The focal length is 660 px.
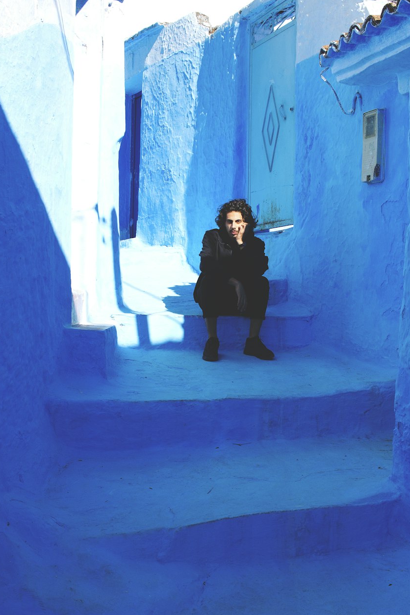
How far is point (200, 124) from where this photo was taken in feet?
25.7

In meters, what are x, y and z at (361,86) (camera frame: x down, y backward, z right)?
(-1.60, -4.79, 1.13)

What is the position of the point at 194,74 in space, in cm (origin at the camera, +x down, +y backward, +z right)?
(-281, -799, -12)

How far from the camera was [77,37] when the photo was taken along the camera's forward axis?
16.2 feet

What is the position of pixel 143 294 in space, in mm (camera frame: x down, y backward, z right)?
(-128, -6250, -585)

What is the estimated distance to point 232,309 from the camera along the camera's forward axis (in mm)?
4967

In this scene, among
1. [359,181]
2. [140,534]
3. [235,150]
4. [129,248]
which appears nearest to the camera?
[140,534]

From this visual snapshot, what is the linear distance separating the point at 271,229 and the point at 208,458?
3.57 meters

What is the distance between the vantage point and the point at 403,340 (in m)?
2.92

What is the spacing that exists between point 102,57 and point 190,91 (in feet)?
9.37

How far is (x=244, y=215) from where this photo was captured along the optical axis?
16.6ft

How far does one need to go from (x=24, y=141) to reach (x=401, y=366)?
201 centimetres

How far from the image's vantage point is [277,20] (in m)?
6.62

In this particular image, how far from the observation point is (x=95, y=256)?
507 centimetres

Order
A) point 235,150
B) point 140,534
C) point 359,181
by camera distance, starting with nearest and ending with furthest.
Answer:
point 140,534 → point 359,181 → point 235,150

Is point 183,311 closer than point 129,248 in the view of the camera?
Yes

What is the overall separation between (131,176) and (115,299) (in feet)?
15.8

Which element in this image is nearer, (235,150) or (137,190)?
(235,150)

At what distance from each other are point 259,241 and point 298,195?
989 millimetres

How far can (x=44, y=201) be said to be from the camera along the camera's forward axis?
348 centimetres

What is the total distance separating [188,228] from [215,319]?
11.0 ft

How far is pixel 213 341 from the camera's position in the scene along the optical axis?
4.68m

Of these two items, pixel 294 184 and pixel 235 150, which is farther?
pixel 235 150
